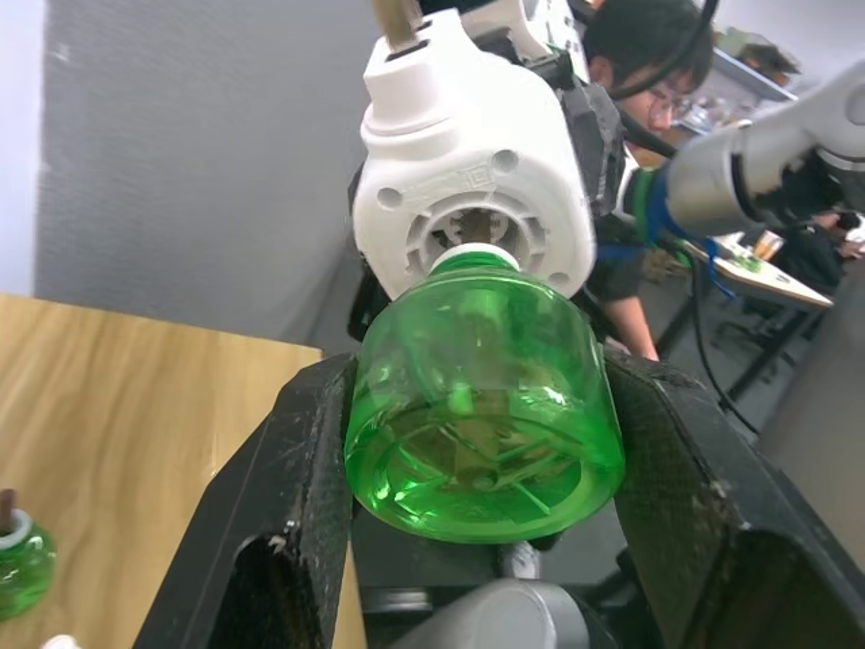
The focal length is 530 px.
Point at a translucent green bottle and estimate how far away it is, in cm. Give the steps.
Position in the image: (484, 440)
Edge pixels: (349, 427), (601, 368)
Apparent size = √((601 − 349)² + (427 − 368)²) = 259 px
Physical size ≈ 4.1 cm
Depth = focal length × physical size ÷ apparent size = 530 × 4.1 ÷ 259 = 8.4 cm
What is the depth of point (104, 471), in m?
0.353
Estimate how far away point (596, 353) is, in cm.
8.9
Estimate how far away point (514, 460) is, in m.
0.081
